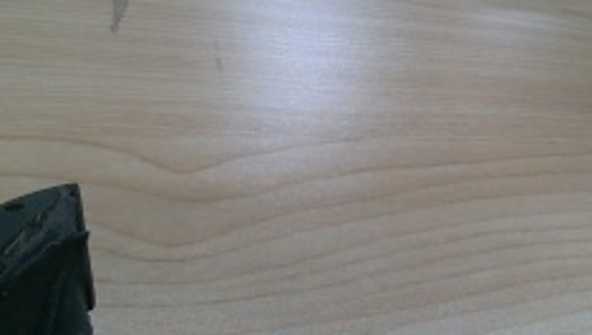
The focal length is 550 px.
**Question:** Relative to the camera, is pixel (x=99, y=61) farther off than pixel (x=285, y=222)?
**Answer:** yes

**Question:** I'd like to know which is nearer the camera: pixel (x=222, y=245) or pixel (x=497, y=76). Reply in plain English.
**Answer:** pixel (x=222, y=245)

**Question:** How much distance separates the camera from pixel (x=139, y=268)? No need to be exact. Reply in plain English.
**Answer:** 13 cm or so.

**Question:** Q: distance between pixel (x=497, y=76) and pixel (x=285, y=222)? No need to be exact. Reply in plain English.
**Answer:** Around 12 cm.

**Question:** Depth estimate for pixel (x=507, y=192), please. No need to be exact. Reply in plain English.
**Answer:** Estimated at 17 cm.

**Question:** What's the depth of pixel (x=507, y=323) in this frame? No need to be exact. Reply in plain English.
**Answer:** It's about 13 cm away.

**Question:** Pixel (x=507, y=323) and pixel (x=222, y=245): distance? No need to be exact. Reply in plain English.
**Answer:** Roughly 7 cm.

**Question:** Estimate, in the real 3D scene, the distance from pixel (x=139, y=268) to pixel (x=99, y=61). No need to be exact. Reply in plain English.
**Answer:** ~8 cm

